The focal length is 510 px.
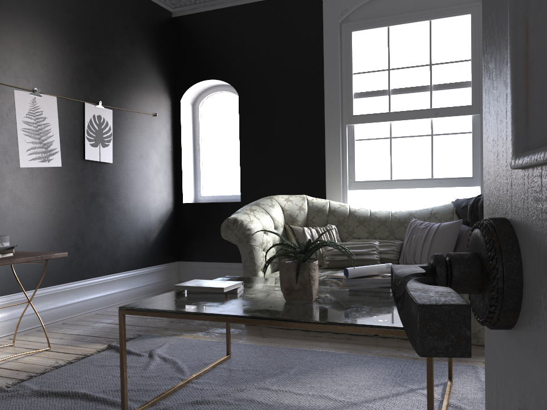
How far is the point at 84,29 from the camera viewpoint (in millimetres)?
5173

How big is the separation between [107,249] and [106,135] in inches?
47.5

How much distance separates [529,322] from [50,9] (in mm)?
5331

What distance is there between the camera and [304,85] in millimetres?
5929

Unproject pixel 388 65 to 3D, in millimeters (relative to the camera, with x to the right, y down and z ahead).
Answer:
(1225, -1487, 5463)

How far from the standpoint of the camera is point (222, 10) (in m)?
6.33

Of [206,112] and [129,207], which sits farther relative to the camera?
[206,112]

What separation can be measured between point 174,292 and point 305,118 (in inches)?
141

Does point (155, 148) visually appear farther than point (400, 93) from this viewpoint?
Yes

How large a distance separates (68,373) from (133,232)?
274cm

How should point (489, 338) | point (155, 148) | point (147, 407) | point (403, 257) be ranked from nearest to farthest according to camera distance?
point (489, 338) < point (147, 407) < point (403, 257) < point (155, 148)

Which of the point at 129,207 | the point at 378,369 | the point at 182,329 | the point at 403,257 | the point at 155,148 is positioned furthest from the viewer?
the point at 155,148

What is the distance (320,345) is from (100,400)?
5.28 ft

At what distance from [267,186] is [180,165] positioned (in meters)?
1.25

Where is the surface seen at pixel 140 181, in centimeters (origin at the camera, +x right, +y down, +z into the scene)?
(-154, -27, 593)

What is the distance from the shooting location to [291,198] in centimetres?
514

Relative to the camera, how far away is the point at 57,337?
4.12 metres

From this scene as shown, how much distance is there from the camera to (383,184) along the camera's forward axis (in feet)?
18.1

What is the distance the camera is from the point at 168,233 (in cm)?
643

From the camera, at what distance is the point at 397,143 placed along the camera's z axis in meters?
5.49

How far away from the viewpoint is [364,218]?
197 inches

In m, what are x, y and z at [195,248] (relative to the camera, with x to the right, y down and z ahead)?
(-0.99, 0.55, 6.51)
